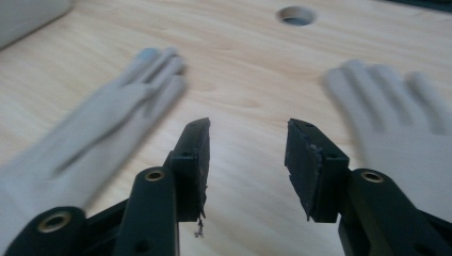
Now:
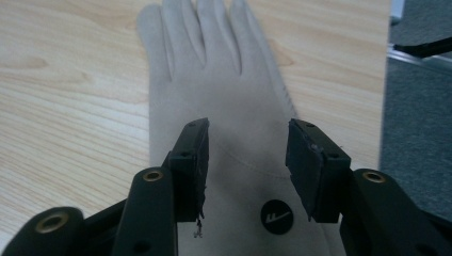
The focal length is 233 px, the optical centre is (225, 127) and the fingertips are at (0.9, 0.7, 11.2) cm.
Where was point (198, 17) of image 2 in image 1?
[387, 83]
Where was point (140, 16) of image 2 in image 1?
[328, 76]
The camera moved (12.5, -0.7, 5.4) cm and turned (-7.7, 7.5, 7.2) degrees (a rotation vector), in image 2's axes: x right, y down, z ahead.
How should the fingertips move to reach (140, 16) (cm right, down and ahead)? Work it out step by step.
Same point in image 1: (328, 76)
Lens distortion: small
Without the rotation = (328, 76) rotated by (7.7, -7.5, -7.2) degrees = (288, 34)
Parallax in x = 288 - 140 = 148 px
Pixels from centre = 288 - 225 = 63 px
Depth = (focal length × move right - pixels from centre × move ahead) / parallax = (233 × 12.5 - 63 × 5.4) / 148 = (2912.5 - 340.2) / 148 = 2572.3 / 148 = 17.4 cm
Right of the camera = (x - centre x) × depth / focal length = (140 - 225) × 17.4 / 233 = -6.3 cm
Down from the camera = (y - centre y) × depth / focal length = (16 - 127) × 17.4 / 233 = -8.3 cm
From the fingertips = (right, down, depth) - fingertips = (-6.3, -8.3, 17.4) - (0.9, 0.7, 11.2) = (-7.2, -9.0, 6.2) cm
Is that point where the fingertips would close? no
